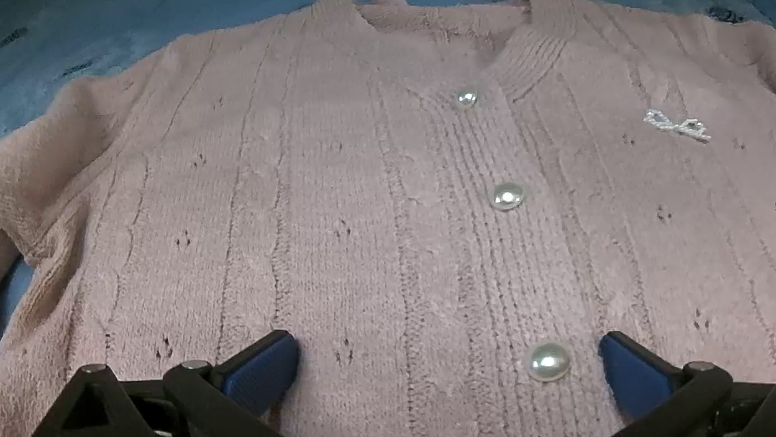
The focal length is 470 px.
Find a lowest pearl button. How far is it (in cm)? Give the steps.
Position in the image: (548, 362)
Endpoints: (527, 362), (571, 362)
Size in the image = 571 - 527 = 44 px
True size ≈ 1.3 cm
Depth = focal length * true size / size in the image = 470 * 1.3 / 44 = 13.9 cm
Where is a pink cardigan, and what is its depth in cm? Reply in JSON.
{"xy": [387, 224], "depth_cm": 17.4}
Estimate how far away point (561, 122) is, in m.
0.213
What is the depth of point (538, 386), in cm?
12.8
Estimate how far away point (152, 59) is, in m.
0.254
